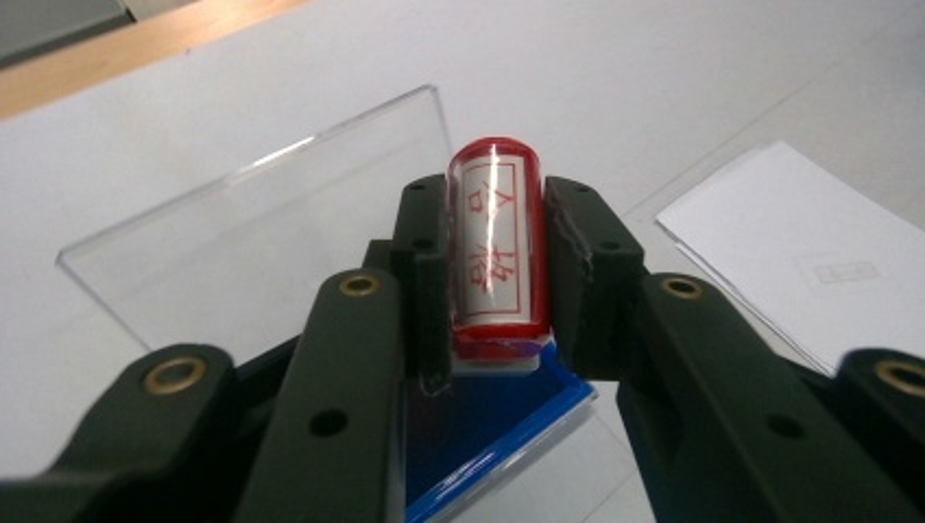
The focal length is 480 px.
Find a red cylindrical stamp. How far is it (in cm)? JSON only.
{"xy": [498, 293], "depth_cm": 10.1}
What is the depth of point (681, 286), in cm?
8.0
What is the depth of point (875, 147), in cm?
28.5
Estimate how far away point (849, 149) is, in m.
0.28
